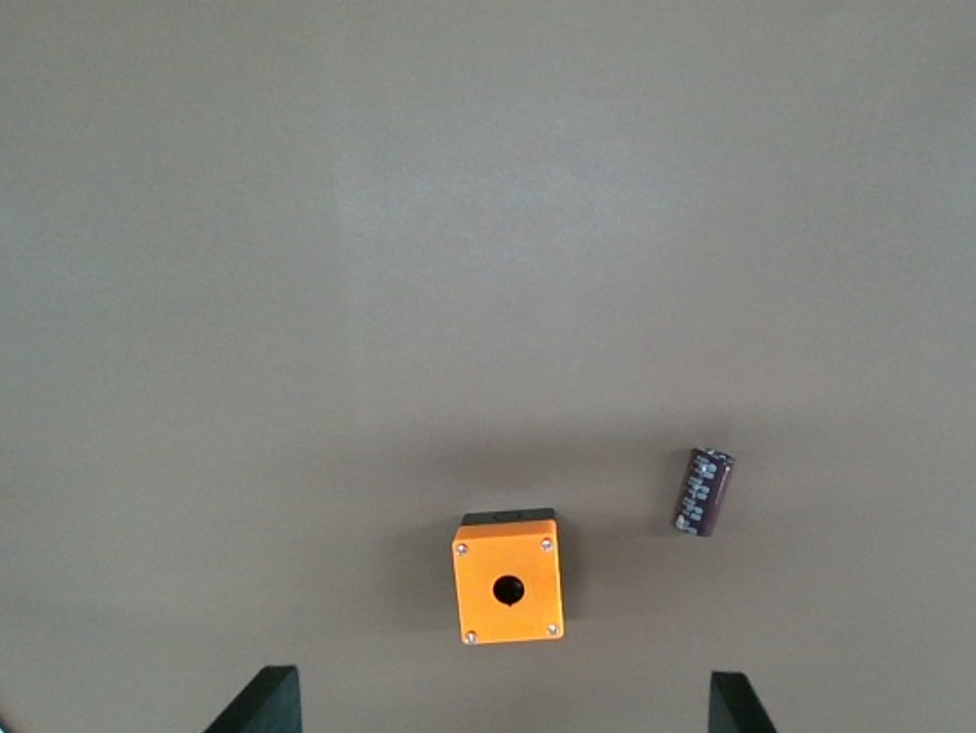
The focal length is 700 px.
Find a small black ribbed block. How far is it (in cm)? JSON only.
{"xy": [704, 490], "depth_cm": 51.0}
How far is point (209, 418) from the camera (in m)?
0.521
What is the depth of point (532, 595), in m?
0.483
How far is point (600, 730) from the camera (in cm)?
57.4
